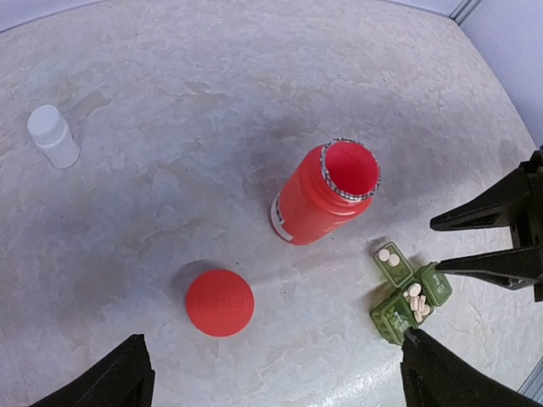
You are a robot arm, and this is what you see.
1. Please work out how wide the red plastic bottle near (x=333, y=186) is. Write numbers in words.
five centimetres
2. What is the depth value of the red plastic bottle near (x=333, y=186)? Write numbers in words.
seventeen centimetres
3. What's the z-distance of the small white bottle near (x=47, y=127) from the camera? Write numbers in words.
eighteen centimetres
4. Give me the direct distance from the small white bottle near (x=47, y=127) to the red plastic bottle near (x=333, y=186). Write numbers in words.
twenty-one centimetres
